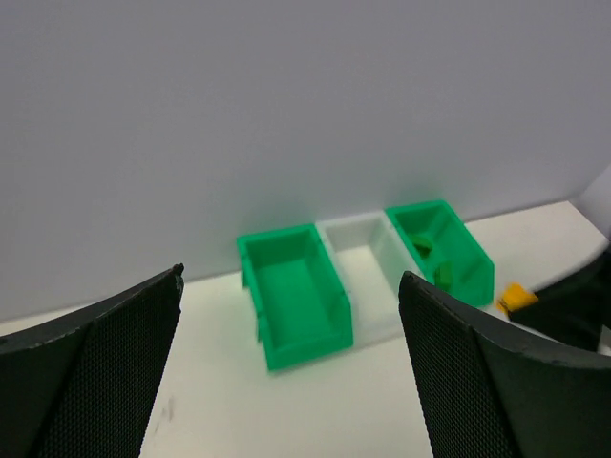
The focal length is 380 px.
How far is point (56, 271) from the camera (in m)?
0.47
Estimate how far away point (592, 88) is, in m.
0.55
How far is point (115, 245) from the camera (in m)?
0.47
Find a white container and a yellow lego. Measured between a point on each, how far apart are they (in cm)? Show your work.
White container: pixel (369, 257), depth ~ 63.8 cm
Yellow lego: pixel (516, 298), depth ~ 39.0 cm
Difference in the image plane ~ 11.5 cm
Depth difference = 63.8 - 39.0 = 24.8 cm
Distance = sqrt(difference in the image plane**2 + depth difference**2) = sqrt(11.5**2 + 24.8**2) = 27.3 cm
